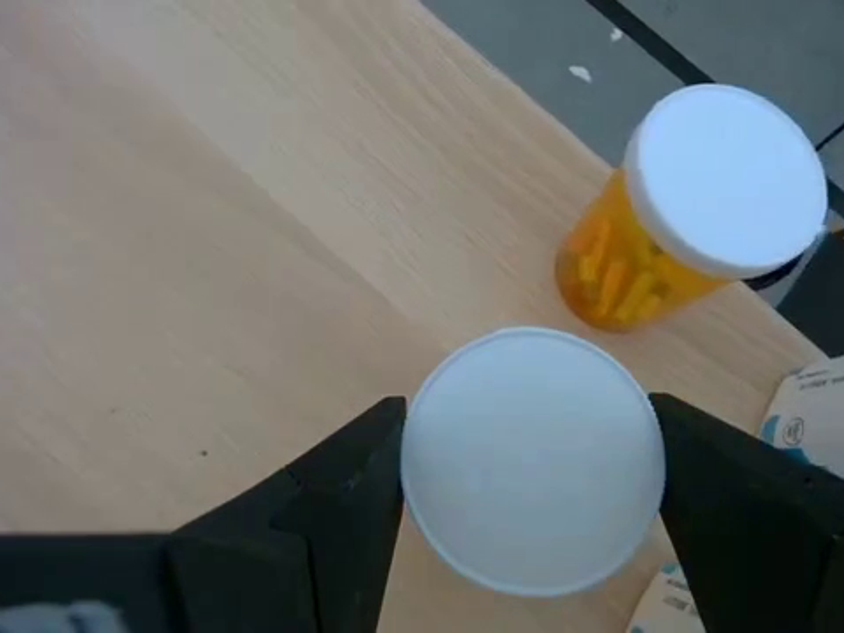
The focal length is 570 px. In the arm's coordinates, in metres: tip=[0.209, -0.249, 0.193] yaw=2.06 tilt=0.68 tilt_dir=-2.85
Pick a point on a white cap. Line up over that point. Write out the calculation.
White cap: at (533, 451)
Spot straight below the gripper: (523, 416)
Gap right in the picture ≈ -0.001 m
Gap up in the picture ≈ -0.008 m
Picture right, in the arm's axes = (cos(yaw), sin(yaw)) = (cos(2.06), sin(2.06)) = (-0.470, 0.883)
Picture up, in the arm's axes = (-sin(yaw), cos(yaw)) = (-0.883, -0.470)
Move = gap right × picture right + gap up × picture up = -0.001 × (-0.470, 0.883) + (-0.008) × (-0.883, -0.470) = (0.008, 0.003) m
New position = tip + move = (0.209, -0.249) + (0.008, 0.003) = (0.217, -0.246) m
Length of the move = √(0.008² + 0.003²) = 0.009 m
Lined up before moving (within 0.02 m)? 0.009 < 0.02, so yes
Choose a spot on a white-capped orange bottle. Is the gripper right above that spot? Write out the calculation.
White-capped orange bottle: at (705, 213)
Spot straight below the gripper: (523, 416)
Gap right in the picture ≈ 0.038 m
Gap up in the picture ≈ 0.041 m
Picture right, in the arm's axes = (cos(yaw), sin(yaw)) = (cos(2.06), sin(2.06)) = (-0.470, 0.883)
Picture up, in the arm's axes = (-sin(yaw), cos(yaw)) = (-0.883, -0.470)
Move = gap right × picture right + gap up × picture up = 0.038 × (-0.470, 0.883) + 0.041 × (-0.883, -0.470) = (-0.054, 0.014) m
New position = tip + move = (0.209, -0.249) + (-0.054, 0.014) = (0.155, -0.235) m
Length of the move = √((-0.054)² + 0.014²) = 0.056 m
Lined up (within 0.02 m)? 0.056 ≥ 0.02, so no
